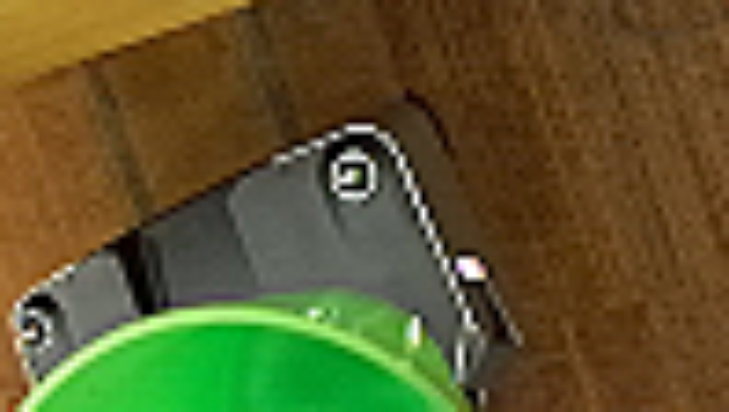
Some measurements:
Question: Which object, the smaller dark plate near column 254, row 253 or the point at column 629, row 371, has more distance to the camera?
Answer: the point at column 629, row 371

Question: depth check: the point at column 55, row 180 vs the point at column 511, row 121, which is farther
Answer: the point at column 55, row 180

Question: Could you tell me how far apart the point at column 629, row 371 and the smaller dark plate near column 254, row 253 really are?
Answer: 22.4 inches

Question: From this vantage point, how far off is the point at column 290, row 136?
Answer: 41.9 inches

Question: Depth of the point at column 40, row 99 from the viewer?
Answer: 47.7 inches

Question: So how far away from us is the point at column 33, row 217 in this picture?
Answer: 50.0 inches

Question: What's the camera depth reading for the point at column 136, row 69?
Answer: 44.6 inches

Question: How far is the point at column 511, row 121 from the point at column 33, row 217?
Answer: 35.8 inches

